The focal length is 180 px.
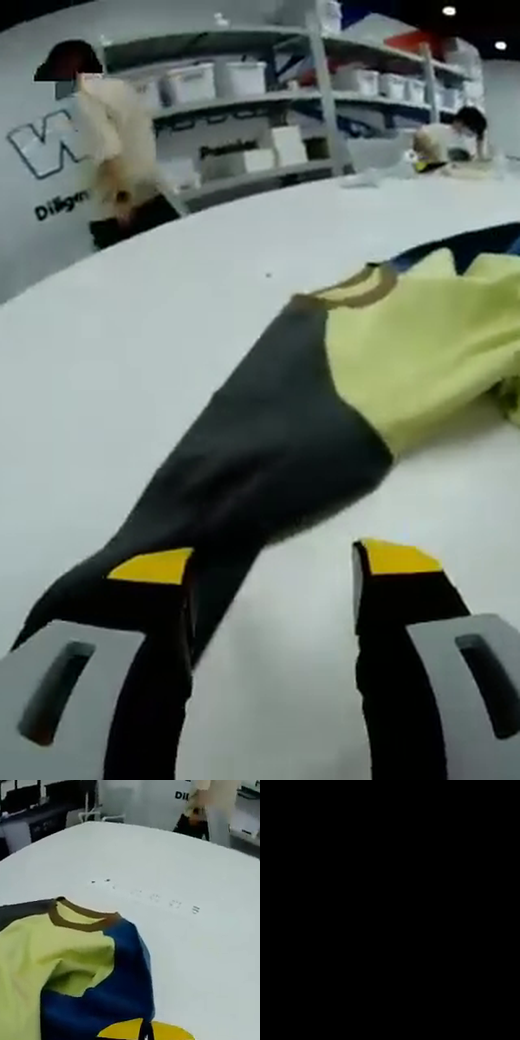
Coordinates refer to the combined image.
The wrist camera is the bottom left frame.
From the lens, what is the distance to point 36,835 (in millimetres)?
1781

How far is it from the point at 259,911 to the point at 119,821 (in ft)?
6.115

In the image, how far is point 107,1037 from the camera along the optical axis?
7.4 cm

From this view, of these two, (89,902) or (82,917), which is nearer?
(82,917)

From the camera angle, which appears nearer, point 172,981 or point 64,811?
point 172,981

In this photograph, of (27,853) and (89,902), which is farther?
(27,853)

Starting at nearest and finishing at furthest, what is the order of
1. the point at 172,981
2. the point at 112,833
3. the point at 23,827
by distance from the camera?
1. the point at 172,981
2. the point at 112,833
3. the point at 23,827

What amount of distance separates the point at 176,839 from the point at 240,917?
0.515 m

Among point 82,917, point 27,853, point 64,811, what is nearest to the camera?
point 82,917

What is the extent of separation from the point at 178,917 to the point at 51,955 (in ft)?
0.735

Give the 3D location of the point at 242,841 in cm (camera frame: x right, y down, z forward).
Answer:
(132.5, -89.4, 178.9)

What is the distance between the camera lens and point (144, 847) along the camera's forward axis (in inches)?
23.65

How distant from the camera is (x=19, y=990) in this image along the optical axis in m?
0.172

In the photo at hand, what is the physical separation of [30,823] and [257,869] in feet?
6.893

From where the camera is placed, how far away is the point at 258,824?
1504 mm

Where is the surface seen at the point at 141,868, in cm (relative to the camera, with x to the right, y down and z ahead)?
(2.8, -10.8, 46.4)

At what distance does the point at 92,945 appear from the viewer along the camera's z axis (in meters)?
0.218

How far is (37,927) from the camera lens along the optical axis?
27.0 cm

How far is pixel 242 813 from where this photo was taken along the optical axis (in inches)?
59.72

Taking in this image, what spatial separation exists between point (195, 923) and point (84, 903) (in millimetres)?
209

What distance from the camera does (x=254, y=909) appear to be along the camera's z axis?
36.2 cm

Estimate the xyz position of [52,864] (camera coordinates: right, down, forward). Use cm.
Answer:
(-22.5, -13.9, 48.7)

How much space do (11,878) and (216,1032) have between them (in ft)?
1.904
